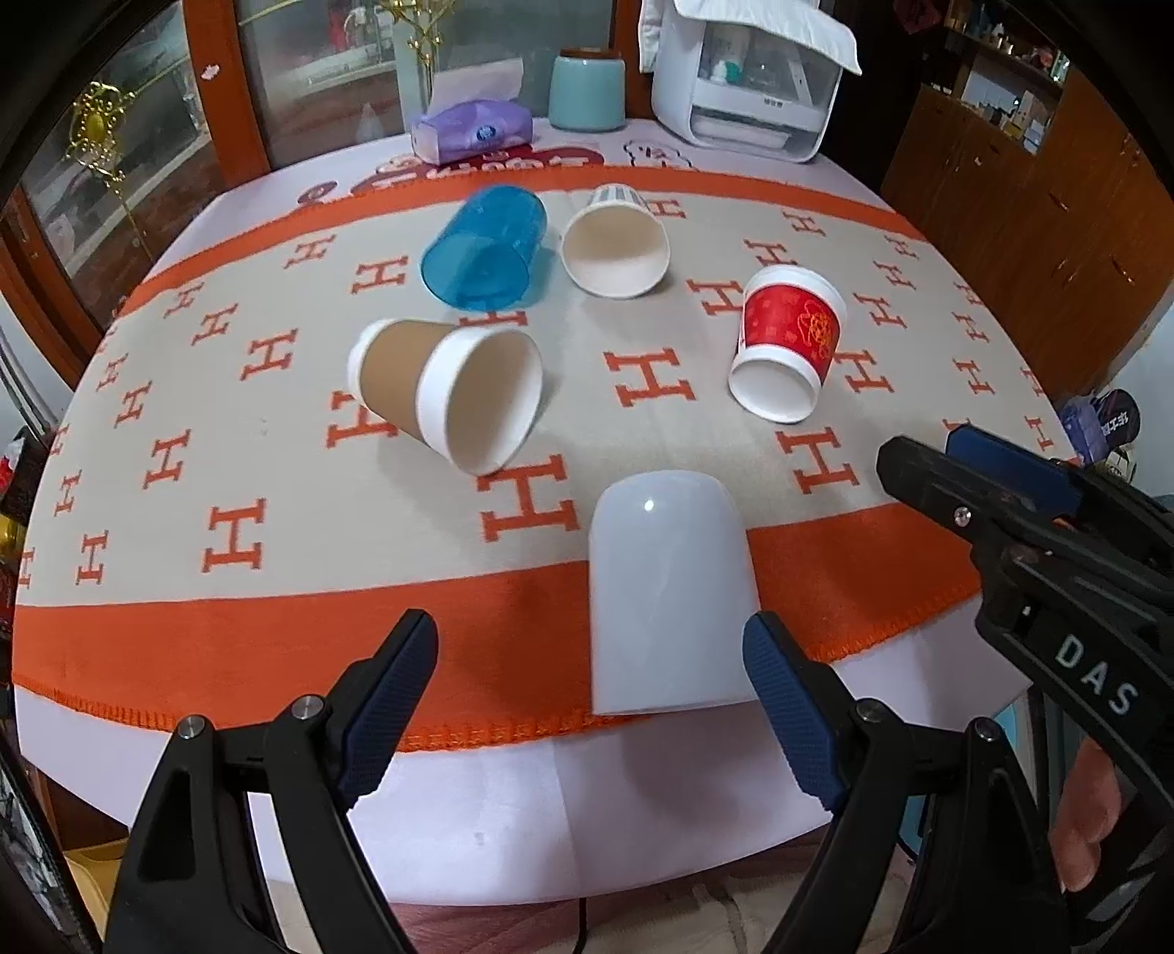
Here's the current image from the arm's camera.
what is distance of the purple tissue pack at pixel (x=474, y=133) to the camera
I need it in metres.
Approx. 0.398 m.

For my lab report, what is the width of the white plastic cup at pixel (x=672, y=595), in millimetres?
Approx. 62 mm.

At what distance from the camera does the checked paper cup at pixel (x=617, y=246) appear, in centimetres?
Approx. 27.0 cm.

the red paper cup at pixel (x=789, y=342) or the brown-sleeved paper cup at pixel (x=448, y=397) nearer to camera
The brown-sleeved paper cup.

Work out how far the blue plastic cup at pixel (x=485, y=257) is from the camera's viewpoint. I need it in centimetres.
Approx. 24.5 cm.

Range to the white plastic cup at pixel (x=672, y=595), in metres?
Approx. 0.146 m.

